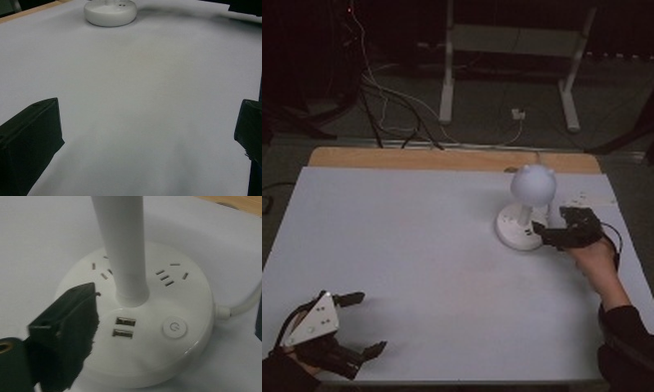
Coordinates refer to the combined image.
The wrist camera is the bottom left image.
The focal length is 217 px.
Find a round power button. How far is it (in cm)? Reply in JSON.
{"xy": [173, 327], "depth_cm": 14.0}
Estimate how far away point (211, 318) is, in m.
0.147
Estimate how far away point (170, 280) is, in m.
0.164
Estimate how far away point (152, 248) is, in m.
0.185
